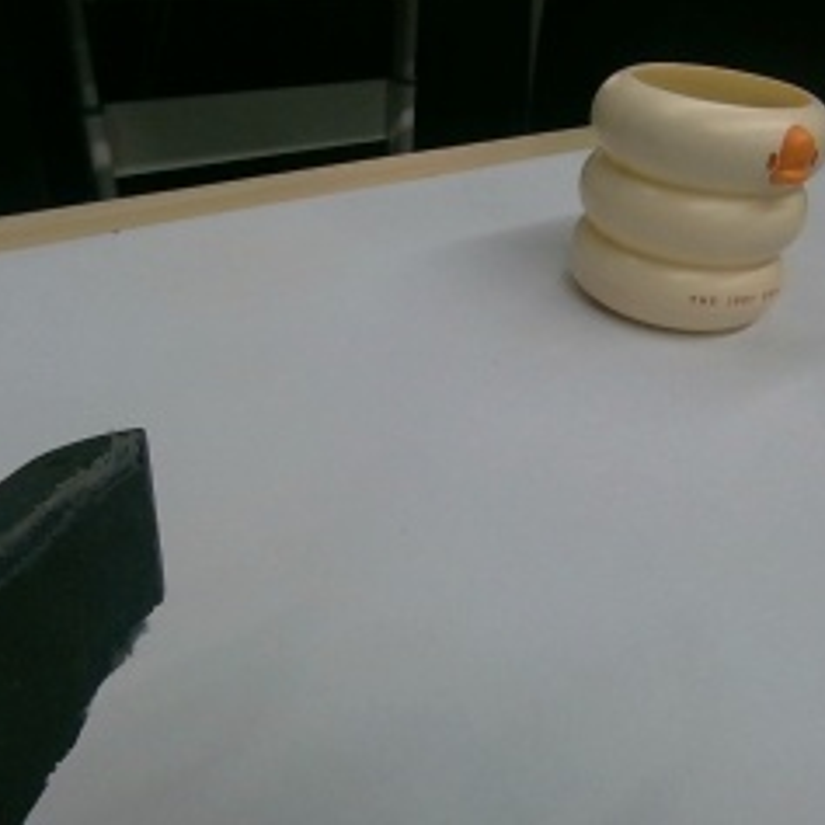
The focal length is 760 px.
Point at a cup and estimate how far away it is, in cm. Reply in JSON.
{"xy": [711, 134], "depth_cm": 29.3}
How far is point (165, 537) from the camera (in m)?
0.22
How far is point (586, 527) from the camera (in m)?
0.24
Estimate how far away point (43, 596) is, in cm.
6.5
